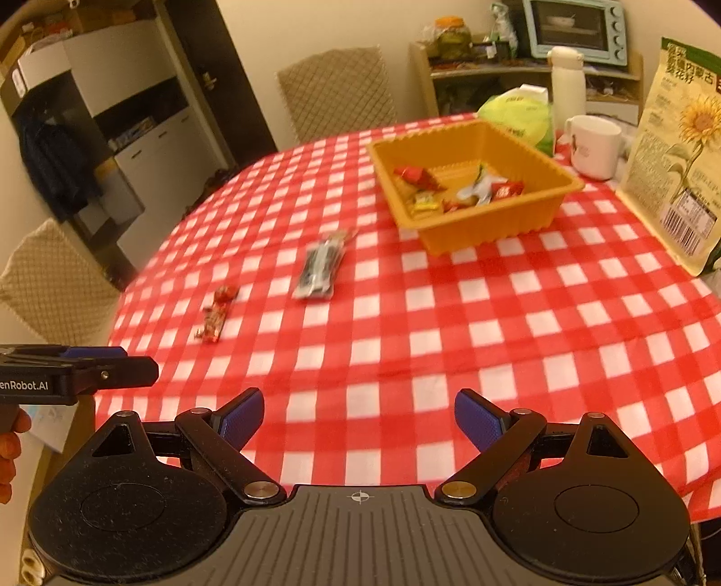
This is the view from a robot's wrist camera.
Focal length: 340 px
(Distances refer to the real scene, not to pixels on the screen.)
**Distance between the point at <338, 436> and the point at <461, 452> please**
Around 9.9 cm.

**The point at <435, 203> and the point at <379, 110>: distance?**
roughly 99.6 cm

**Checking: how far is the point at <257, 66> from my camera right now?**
The camera is 118.4 cm from the point at <257, 66>.

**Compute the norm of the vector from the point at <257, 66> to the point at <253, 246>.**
My estimate is 127.1 cm.

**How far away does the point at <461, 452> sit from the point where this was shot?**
Estimated at 22.5 cm.

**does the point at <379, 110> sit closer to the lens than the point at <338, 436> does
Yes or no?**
no

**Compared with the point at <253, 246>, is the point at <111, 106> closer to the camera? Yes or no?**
no

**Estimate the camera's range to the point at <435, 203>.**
Depth: 42.8 cm.

